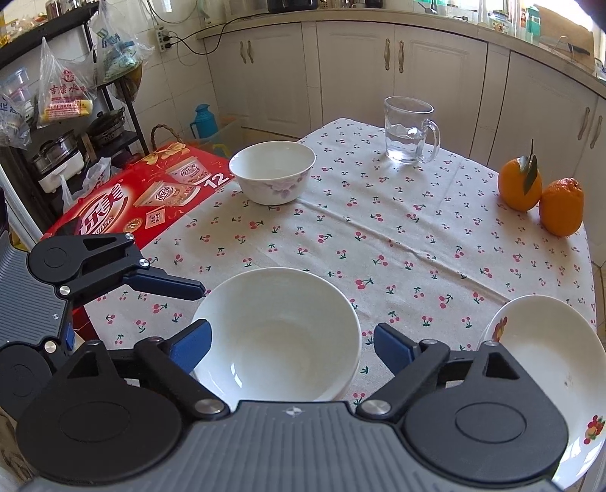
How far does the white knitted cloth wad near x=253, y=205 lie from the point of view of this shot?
not in this picture
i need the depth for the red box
0.475m
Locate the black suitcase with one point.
not in this picture
